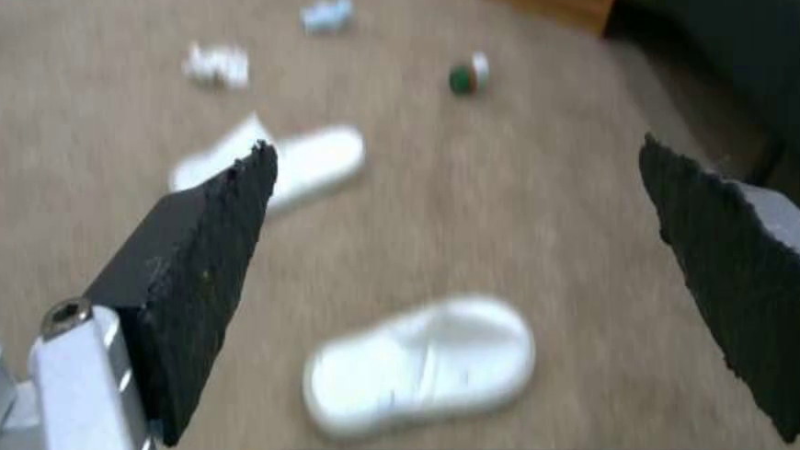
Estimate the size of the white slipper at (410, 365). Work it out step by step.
Physical size ≈ 26.1 cm
Edge pixels: (303, 387), (533, 340)
Size in pixels = √((533 - 303)² + (387 - 340)²) = 235 px
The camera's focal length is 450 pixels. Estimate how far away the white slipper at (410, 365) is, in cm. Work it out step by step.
Distance from the camera = focal length · physical size / size in pixels = 450 · 26.1 / 235 = 50.0 cm
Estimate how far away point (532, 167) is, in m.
0.831
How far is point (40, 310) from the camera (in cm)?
43.6
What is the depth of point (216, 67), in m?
0.755
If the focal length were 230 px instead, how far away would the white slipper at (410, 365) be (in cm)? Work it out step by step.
Distance from the camera = focal length · physical size / size in pixels = 230 · 26.1 / 235 = 25.5 cm
